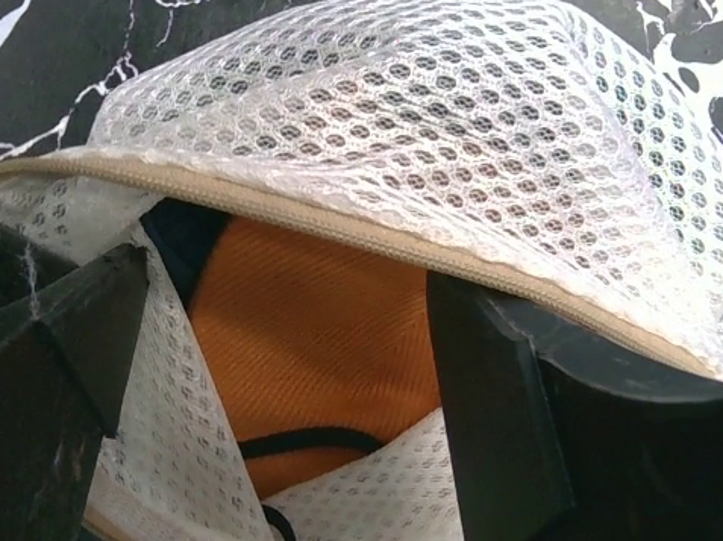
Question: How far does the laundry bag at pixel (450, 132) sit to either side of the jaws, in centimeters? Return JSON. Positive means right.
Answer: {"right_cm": 3.2}

